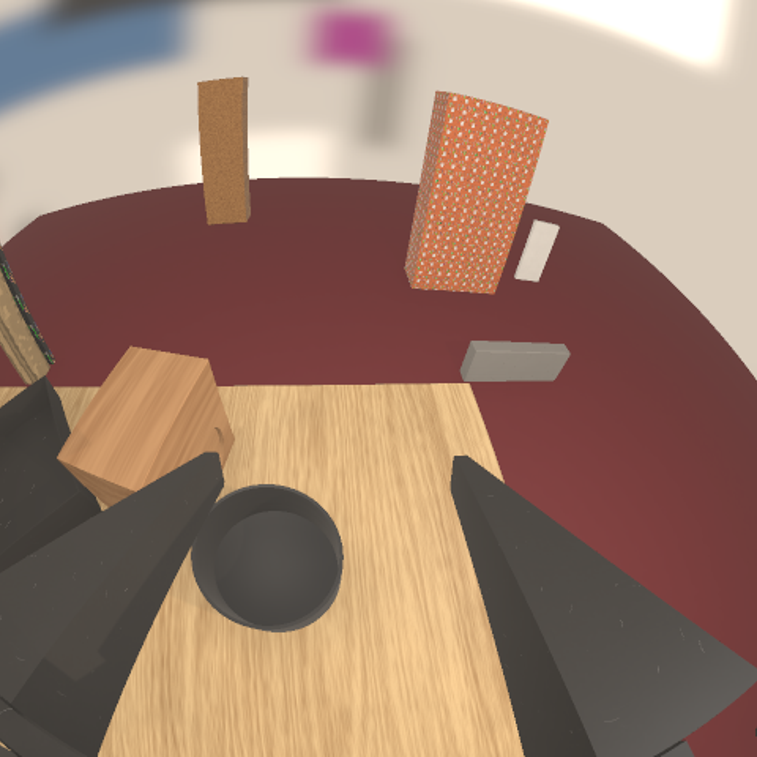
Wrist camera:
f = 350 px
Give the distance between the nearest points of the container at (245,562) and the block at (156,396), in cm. 1.7
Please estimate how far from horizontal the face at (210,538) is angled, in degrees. 90
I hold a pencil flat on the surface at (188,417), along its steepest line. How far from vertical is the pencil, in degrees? 0
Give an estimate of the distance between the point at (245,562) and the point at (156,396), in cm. 13.3
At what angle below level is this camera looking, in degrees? 46
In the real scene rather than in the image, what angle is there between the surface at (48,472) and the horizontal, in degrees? 0
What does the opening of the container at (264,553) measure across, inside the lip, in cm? 9.3
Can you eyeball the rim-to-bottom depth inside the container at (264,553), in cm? 4.3
